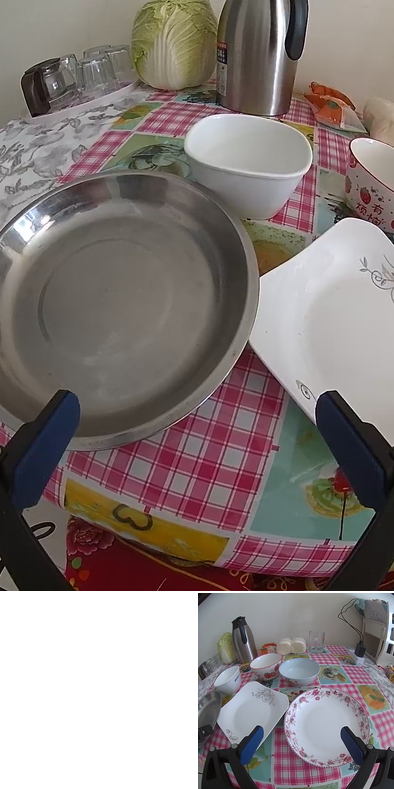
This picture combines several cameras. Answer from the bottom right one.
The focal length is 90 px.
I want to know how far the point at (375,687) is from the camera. 25.3 cm
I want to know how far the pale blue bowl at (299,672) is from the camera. 27.8 cm
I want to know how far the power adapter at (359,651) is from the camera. 34.2 cm
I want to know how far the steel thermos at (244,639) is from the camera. 33.4 cm
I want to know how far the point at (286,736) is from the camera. 14.4 cm
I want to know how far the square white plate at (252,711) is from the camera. 21.3 cm
